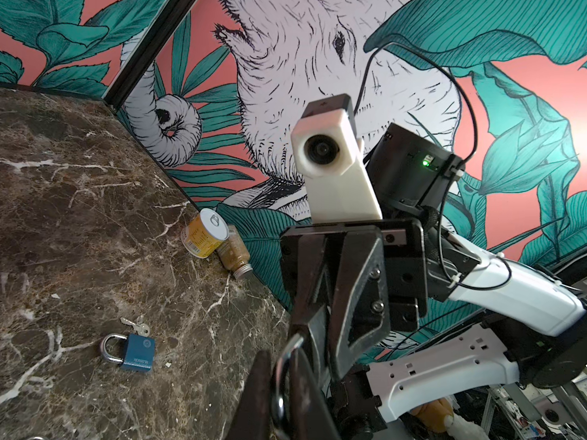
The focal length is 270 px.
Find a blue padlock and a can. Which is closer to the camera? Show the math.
Blue padlock: at (139, 348), depth ~ 32.9 cm
Can: at (205, 233), depth ~ 51.4 cm
Depths: 32.9 < 51.4
Closer to the camera: blue padlock
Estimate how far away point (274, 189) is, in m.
0.69
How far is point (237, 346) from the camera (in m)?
0.47
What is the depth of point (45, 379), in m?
0.26
